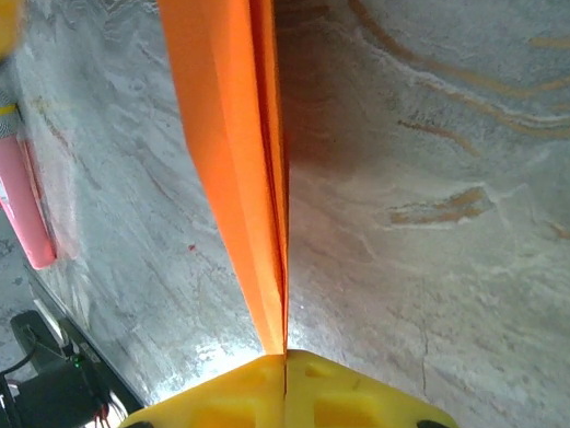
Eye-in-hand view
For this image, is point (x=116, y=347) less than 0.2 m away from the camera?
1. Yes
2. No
2
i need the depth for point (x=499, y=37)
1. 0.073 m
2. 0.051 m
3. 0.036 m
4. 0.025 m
1
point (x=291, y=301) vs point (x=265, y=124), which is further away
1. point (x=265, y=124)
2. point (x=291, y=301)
2
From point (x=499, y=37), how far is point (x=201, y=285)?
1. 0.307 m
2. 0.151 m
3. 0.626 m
2
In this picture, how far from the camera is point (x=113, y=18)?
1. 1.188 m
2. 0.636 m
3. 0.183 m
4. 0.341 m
3
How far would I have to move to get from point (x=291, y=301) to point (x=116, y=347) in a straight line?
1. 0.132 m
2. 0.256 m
2
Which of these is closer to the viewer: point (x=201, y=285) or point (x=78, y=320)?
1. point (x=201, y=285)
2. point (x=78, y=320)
1
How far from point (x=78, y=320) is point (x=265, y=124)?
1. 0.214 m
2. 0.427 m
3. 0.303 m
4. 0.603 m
2
